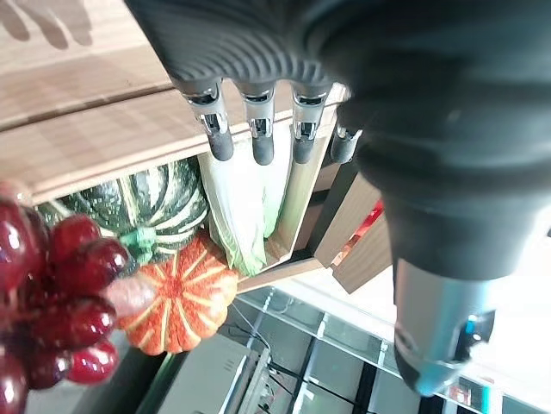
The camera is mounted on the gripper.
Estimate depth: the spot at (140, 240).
About 0.312 m.
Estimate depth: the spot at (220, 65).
About 0.080 m.
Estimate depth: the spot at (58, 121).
About 0.214 m.
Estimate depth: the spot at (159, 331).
About 0.434 m.
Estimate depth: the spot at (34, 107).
About 0.218 m.
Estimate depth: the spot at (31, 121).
About 0.214 m.
